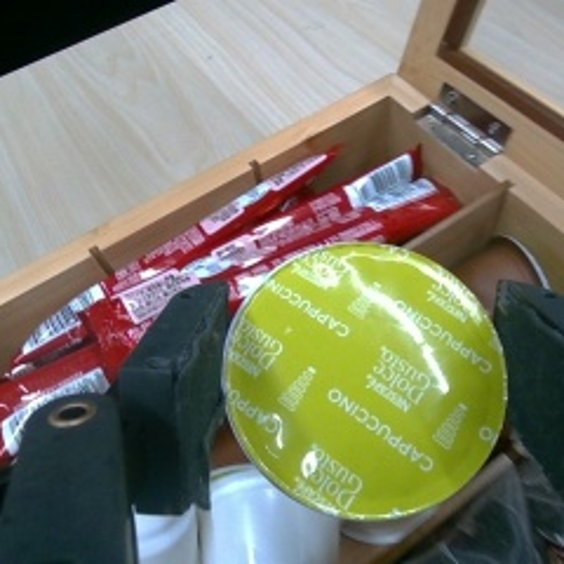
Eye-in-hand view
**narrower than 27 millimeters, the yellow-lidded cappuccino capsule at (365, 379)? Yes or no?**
No

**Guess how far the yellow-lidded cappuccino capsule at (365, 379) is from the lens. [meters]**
0.084 meters or so.

